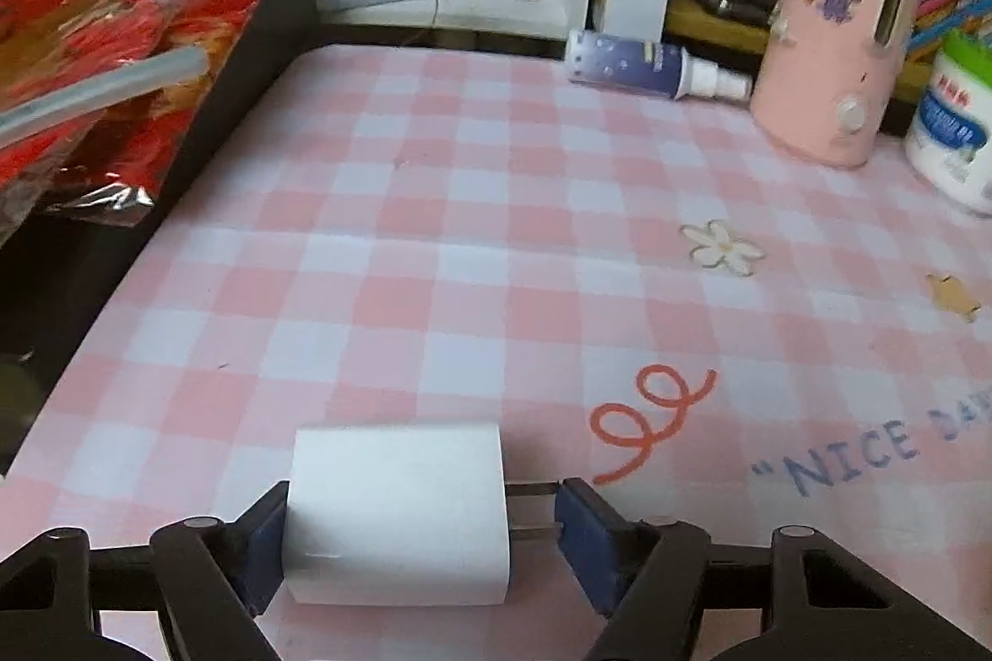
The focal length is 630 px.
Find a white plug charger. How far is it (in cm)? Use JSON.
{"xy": [399, 514], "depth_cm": 13.3}
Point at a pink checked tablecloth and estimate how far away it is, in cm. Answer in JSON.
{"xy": [517, 231], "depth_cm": 25.9}
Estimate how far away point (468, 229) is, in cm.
26.0
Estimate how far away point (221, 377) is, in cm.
20.4
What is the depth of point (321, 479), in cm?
13.8
